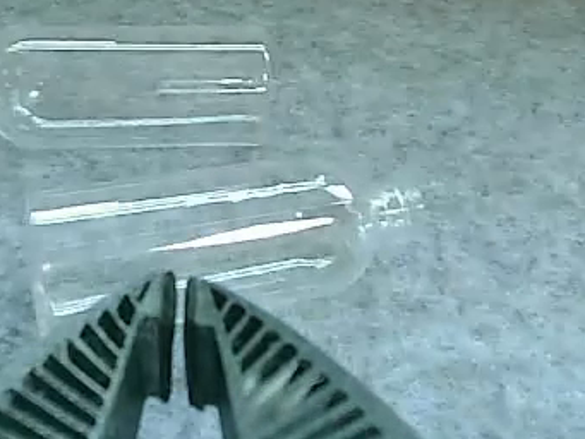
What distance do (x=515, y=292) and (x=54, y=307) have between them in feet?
0.449

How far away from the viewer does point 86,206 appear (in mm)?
247

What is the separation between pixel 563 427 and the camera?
21.5 cm

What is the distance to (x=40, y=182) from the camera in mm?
251

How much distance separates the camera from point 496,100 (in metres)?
0.301

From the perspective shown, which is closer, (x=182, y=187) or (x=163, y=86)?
(x=182, y=187)

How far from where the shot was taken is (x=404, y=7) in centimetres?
33.7

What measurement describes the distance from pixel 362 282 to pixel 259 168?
0.181 ft

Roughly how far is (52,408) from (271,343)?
0.032 meters

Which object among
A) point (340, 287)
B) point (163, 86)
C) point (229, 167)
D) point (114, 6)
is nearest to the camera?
point (340, 287)

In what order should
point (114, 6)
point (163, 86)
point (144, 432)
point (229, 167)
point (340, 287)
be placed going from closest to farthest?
1. point (144, 432)
2. point (340, 287)
3. point (229, 167)
4. point (163, 86)
5. point (114, 6)

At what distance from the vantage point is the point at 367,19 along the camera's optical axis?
0.328 meters

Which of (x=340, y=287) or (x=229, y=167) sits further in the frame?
(x=229, y=167)

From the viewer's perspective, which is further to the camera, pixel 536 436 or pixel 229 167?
pixel 229 167

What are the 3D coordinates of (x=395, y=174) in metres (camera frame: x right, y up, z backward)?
(0.035, 0.016, -0.270)

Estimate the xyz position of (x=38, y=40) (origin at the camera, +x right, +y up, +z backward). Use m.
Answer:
(-0.102, 0.072, -0.299)

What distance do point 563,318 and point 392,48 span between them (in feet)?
0.432

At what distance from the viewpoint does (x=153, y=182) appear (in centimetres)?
25.6

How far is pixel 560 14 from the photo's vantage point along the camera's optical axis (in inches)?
13.50

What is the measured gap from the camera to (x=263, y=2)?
330mm

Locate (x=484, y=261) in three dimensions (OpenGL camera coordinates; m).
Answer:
(0.060, -0.013, -0.249)

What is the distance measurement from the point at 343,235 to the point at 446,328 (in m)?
0.042

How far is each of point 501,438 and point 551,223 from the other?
3.18 inches
